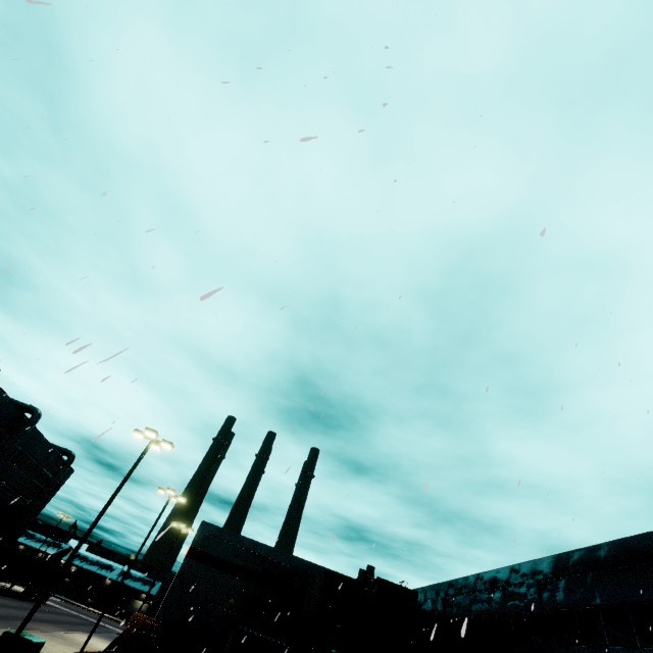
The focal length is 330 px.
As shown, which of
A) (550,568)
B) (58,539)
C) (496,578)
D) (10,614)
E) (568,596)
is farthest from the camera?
(58,539)

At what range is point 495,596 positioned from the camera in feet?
70.4

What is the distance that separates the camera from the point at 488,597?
2205 centimetres

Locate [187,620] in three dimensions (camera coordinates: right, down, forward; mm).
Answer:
(-12857, 27174, 30141)

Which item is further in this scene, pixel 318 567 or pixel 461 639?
pixel 318 567

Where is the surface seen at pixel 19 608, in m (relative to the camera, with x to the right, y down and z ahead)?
(-30.90, 28.43, 32.91)

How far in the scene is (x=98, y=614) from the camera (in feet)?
206

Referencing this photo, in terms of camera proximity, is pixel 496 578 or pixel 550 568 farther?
pixel 496 578

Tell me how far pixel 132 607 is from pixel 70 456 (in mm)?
56359

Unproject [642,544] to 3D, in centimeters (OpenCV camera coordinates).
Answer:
(1375, 949, 1422)

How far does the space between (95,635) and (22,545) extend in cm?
6985

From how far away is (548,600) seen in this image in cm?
1775

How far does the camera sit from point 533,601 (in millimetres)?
18391

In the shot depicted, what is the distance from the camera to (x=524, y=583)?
768 inches

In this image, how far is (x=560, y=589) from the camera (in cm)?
1731

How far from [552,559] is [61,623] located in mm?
46284

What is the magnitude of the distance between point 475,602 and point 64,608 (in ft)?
204

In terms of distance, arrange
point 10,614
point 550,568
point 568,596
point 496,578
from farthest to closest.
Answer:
point 10,614
point 496,578
point 550,568
point 568,596

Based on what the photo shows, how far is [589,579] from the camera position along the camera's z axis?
16078 millimetres

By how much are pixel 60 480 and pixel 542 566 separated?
213 ft

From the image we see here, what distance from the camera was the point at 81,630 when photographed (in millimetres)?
34688

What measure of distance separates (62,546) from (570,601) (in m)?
104
